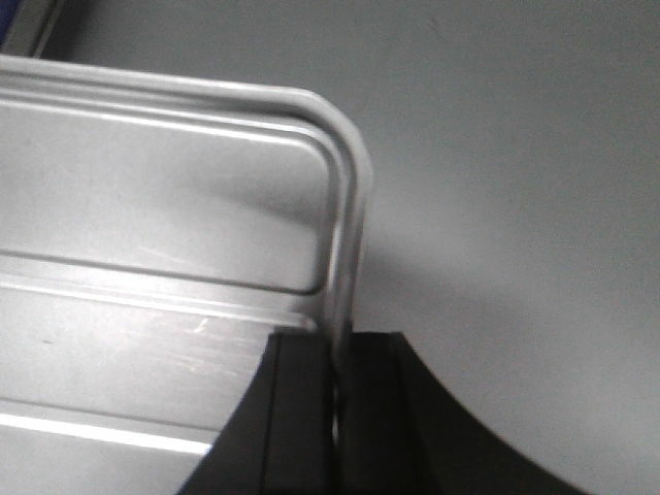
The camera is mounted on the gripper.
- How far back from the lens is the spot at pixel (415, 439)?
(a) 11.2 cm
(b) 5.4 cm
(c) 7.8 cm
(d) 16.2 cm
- c
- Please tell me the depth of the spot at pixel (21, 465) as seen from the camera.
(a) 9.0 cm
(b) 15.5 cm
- b
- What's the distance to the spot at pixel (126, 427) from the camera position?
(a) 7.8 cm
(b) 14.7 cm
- b
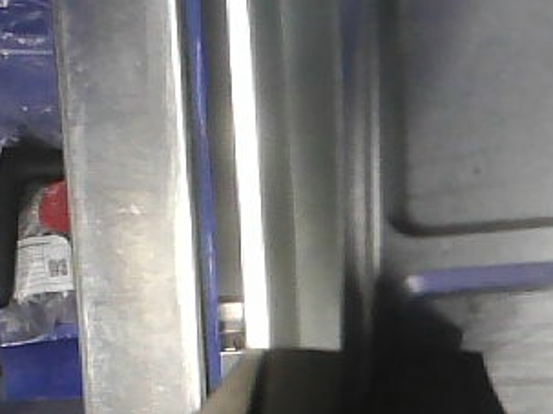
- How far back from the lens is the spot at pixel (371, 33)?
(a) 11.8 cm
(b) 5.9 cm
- a
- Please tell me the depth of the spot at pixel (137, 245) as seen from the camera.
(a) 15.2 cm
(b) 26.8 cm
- b
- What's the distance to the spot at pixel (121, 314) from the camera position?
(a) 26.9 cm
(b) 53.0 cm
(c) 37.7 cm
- a
